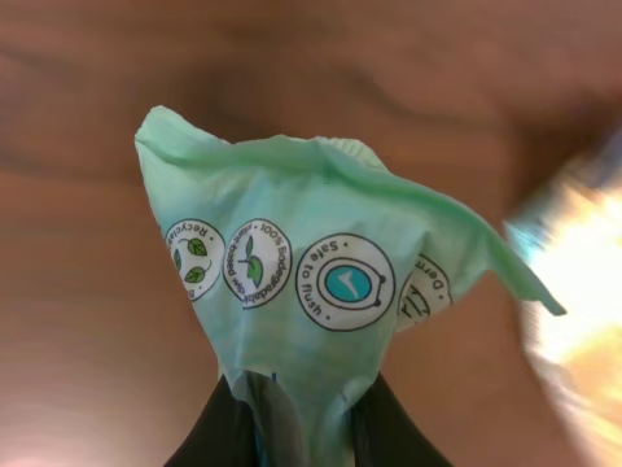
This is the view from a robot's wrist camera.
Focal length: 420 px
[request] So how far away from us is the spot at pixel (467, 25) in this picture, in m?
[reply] Approximately 0.241 m.
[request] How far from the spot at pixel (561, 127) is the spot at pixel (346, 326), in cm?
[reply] Approximately 25.6 cm.
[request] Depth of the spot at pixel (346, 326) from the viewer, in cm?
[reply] Approximately 6.7 cm.
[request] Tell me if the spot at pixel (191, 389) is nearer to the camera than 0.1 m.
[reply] No.
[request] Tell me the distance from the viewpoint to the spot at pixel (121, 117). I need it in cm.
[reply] Approximately 17.8 cm.
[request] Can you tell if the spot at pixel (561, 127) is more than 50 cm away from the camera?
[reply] No.
